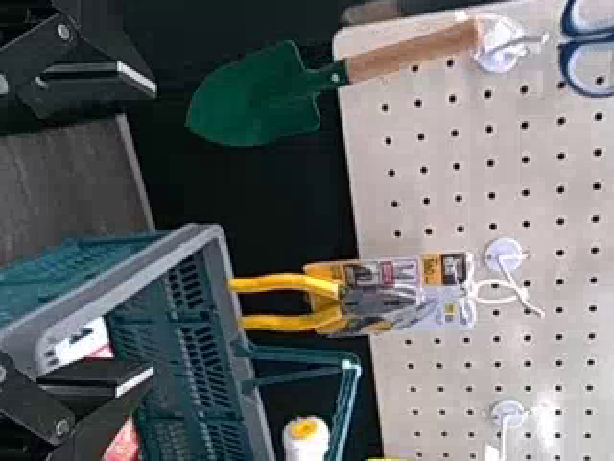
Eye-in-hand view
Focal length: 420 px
[request] How far apart are the pliers at [323, 289] and point [173, 356] in real space, point to point (inches)? A rough figure will do. Say it as you would aloud.
[reply] eight inches
[request] depth from camera for the pliers at [323, 289]
I need it in inches. A rough figure will do. Say it as you would aloud.
[reply] fourteen inches
[request] how far away is point [492, 360] from the camera in this shot
I need it in inches. A rough figure will do. Say it as you would aloud.
[reply] sixteen inches
[request] Could you estimate how far point [137, 219] is from the camera (inches)? A rough figure will do. Say it as you would aloud.
[reply] twenty inches
[request] So how far away from us is point [137, 206] in this picture (inches)? A rough figure will do. Say it as you would aloud.
[reply] twenty inches
